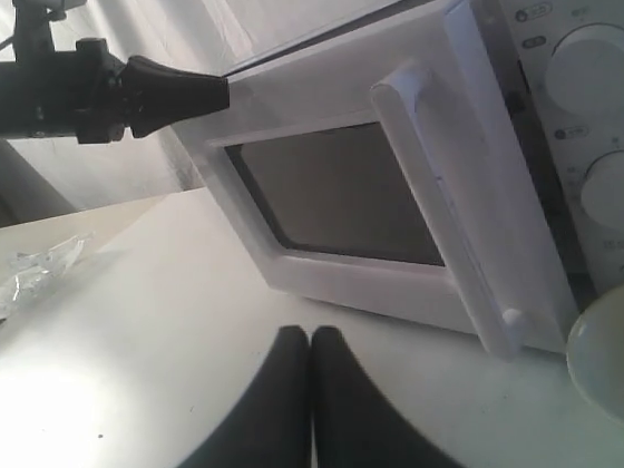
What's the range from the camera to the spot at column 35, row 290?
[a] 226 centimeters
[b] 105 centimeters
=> [b] 105 centimeters
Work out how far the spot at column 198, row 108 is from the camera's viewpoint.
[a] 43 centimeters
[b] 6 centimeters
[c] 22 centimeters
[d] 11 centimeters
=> [a] 43 centimeters
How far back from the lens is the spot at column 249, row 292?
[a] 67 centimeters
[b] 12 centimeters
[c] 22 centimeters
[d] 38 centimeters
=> [a] 67 centimeters
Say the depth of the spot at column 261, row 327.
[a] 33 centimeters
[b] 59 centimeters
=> [b] 59 centimeters
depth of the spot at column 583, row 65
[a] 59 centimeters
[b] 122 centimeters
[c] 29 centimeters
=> [c] 29 centimeters
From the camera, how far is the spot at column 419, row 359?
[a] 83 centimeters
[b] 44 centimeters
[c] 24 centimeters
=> [b] 44 centimeters
